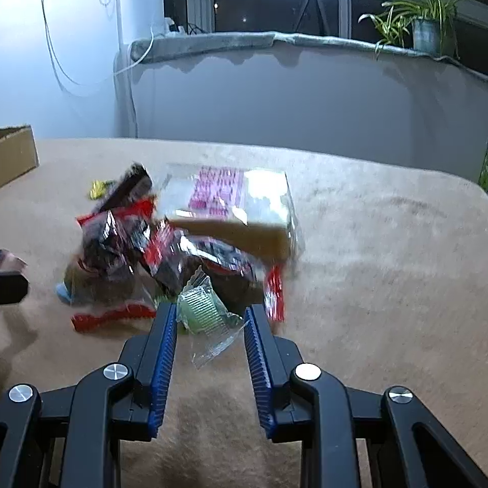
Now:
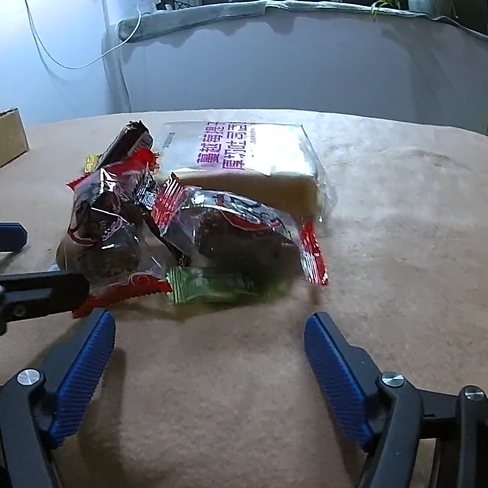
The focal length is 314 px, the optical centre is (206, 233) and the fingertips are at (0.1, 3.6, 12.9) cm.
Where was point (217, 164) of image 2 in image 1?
[205, 210]
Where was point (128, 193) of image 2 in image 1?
[128, 234]
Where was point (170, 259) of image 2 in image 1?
[158, 291]
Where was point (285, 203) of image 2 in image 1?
[260, 247]
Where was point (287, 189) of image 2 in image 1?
[262, 235]
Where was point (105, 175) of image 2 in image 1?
[111, 219]
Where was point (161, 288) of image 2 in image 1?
[150, 315]
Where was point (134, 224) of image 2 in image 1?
[131, 261]
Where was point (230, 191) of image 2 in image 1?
[212, 236]
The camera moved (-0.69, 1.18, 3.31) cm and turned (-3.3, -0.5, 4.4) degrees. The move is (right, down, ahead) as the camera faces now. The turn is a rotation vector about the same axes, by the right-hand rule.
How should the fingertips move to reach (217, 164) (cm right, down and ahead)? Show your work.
Match in image 1: (205, 210)
Lens distortion: small
Corrected for the turn = (205, 210) rotated by (3.3, 0.5, -4.4) degrees = (205, 192)
Shift in y = 192 - 164 = 28 px
Pixels from centre = 192 - 233 = -41 px
Depth = (focal length * move down - pixels from centre * move ahead) / shift = (314 * 1.18 - (-41) * 3.31) / 28 = (370.52 - (-135.71)) / 28 = 506.23 / 28 = 18.1 cm
Right of the camera = (x - centre x) * depth / focal length = (217 - 206) * 18.1 / 314 = 0.6 cm
Down from the camera = (y - centre y) * depth / focal length = (164 - 233) * 18.1 / 314 = -4.0 cm
Offset = (right, down, depth) - fingertips = (0.6, -4.0, 18.1) - (0.1, 3.6, 12.9) = (0.5, -7.6, 5.2) cm
Between the fingers? no
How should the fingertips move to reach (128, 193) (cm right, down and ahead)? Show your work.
Match in image 1: (128, 234)
Lens distortion: small
Corrected for the turn = (128, 234) rotated by (3.3, 0.5, -4.4) degrees = (130, 222)
Shift in y = 222 - 193 = 29 px
Pixels from centre = 222 - 233 = -11 px
Depth = (focal length * move down - pixels from centre * move ahead) / shift = (314 * 1.18 - (-11) * 3.31) / 29 = (370.52 - (-36.41)) / 29 = 406.93 / 29 = 14.0 cm
Right of the camera = (x - centre x) * depth / focal length = (128 - 206) * 14.0 / 314 = -3.5 cm
Down from the camera = (y - centre y) * depth / focal length = (193 - 233) * 14.0 / 314 = -1.8 cm
Offset = (right, down, depth) - fingertips = (-3.5, -1.8, 14.0) - (0.1, 3.6, 12.9) = (-3.6, -5.4, 1.1) cm
Between the fingers? no
